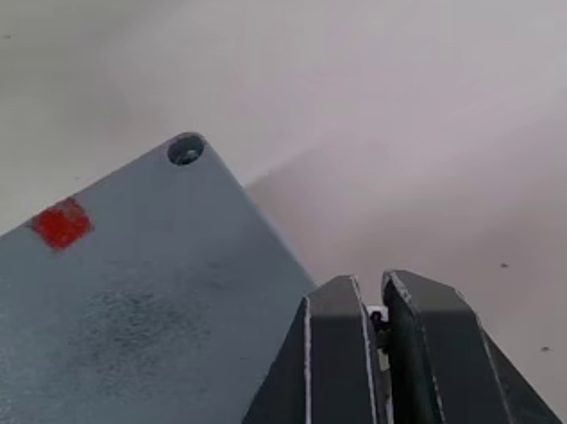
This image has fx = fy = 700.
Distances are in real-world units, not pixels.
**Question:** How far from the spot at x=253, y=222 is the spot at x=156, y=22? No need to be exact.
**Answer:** 0.13 m

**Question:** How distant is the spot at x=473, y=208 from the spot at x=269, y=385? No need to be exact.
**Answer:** 0.12 m

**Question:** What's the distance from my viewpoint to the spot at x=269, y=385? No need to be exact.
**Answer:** 0.07 m

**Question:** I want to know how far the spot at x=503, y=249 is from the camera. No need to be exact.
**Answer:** 0.17 m

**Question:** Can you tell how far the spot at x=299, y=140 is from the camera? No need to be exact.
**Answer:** 0.20 m

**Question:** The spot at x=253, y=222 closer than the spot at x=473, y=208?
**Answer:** yes

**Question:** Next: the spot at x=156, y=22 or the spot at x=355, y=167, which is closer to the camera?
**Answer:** the spot at x=355, y=167

